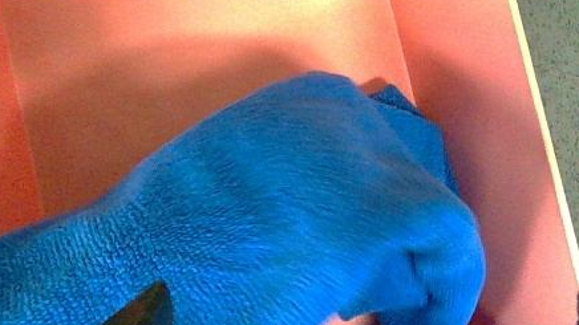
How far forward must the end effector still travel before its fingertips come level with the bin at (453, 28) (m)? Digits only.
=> 0.197
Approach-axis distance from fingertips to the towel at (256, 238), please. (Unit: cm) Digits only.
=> 6.5
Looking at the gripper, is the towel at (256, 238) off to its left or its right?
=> left
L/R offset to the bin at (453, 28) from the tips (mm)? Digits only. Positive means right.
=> 59
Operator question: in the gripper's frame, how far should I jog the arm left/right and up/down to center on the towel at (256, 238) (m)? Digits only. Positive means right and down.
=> (-0.029, 0.034)
